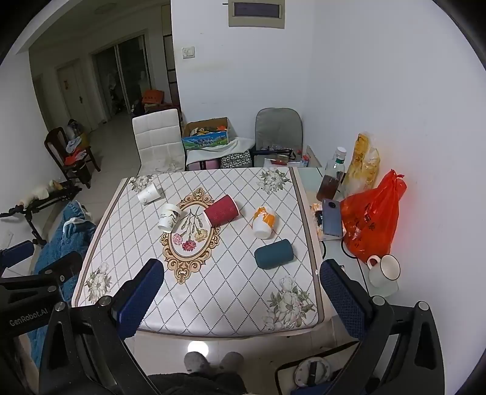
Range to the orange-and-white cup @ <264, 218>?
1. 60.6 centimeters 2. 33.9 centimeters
1
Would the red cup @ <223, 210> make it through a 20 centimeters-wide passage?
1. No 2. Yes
2
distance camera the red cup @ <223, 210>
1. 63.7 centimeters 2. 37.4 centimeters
1
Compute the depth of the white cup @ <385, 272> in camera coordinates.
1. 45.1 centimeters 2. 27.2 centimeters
1
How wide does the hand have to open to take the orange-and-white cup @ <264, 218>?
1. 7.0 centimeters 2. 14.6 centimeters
1
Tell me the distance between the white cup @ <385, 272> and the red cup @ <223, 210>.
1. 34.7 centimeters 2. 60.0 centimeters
2
